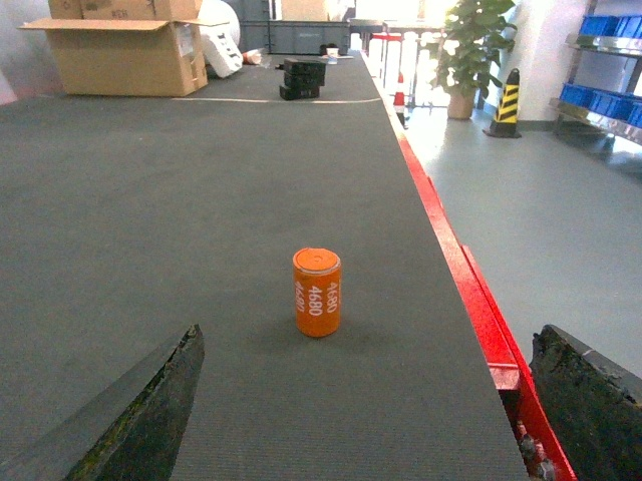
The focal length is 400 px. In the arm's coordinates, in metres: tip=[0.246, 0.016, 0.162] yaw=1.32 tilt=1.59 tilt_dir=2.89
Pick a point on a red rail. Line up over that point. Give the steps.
Red rail: at (472, 291)
Where the gripper would land: below the picture
Gap right in the picture ~ 0.157 m
Gap up in the picture ~ 0.316 m
Picture right, in the arm's axes = (cos(yaw), sin(yaw)) = (cos(1.32), sin(1.32)) = (0.248, 0.969)
Picture up, in the arm's axes = (-sin(yaw), cos(yaw)) = (-0.969, 0.248)
Move = gap right * picture right + gap up * picture up = 0.157 * (0.248, 0.969) + 0.316 * (-0.969, 0.248) = (-0.267, 0.231) m
Target = tip + move = (0.246, 0.016) + (-0.267, 0.231) = (-0.021, 0.247) m
Length of the move = sqrt((-0.267)**2 + 0.231**2) = 0.353 m
Lined up to begin with (within 0.02 m)? 0.353 >= 0.02, so no
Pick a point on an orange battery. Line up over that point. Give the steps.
Orange battery: at (317, 291)
Where the gripper would land: below the picture
Gap right in the picture ~ -0.023 m
Gap up in the picture ~ 0.231 m
Picture right, in the arm's axes = (cos(yaw), sin(yaw)) = (cos(1.32), sin(1.32)) = (0.248, 0.969)
Picture up, in the arm's axes = (-sin(yaw), cos(yaw)) = (-0.969, 0.248)
Move = gap right * picture right + gap up * picture up = -0.023 * (0.248, 0.969) + 0.231 * (-0.969, 0.248) = (-0.230, 0.035) m
Target = tip + move = (0.246, 0.016) + (-0.230, 0.035) = (0.016, 0.051) m
Length of the move = sqrt((-0.230)**2 + 0.035**2) = 0.233 m
Lined up to begin with (within 0.02 m)? 0.233 >= 0.02, so no
